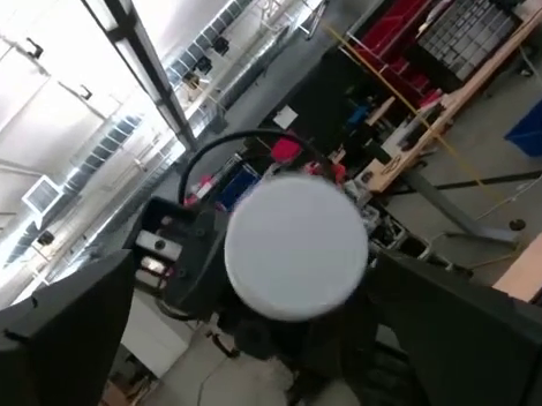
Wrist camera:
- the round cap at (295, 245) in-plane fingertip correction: 0.009 m right, then 0.012 m up.
